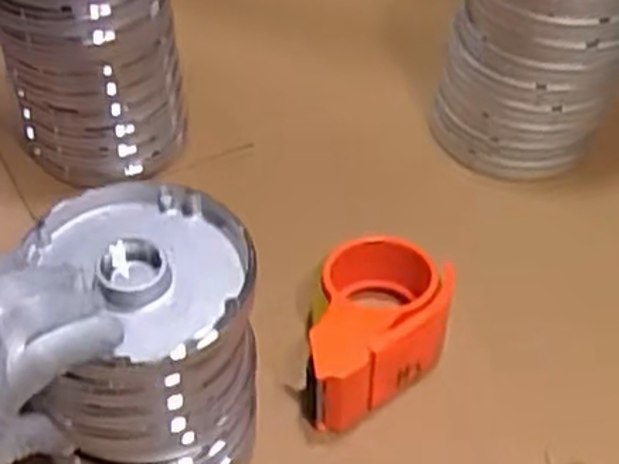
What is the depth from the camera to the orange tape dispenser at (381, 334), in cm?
66.2
